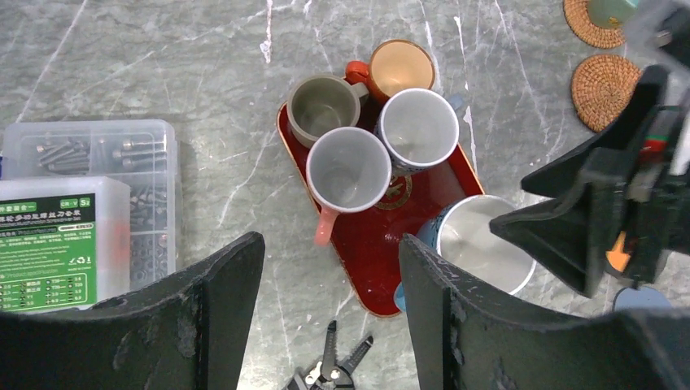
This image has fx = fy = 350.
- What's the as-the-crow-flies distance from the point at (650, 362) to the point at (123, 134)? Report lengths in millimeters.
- about 361 mm
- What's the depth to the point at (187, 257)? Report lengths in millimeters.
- about 342 mm
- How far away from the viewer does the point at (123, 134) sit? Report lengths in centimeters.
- about 30.7 cm
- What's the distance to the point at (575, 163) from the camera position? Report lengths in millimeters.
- about 236 mm
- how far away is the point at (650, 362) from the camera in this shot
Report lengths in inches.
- about 1.2 in
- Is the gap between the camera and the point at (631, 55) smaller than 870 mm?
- yep
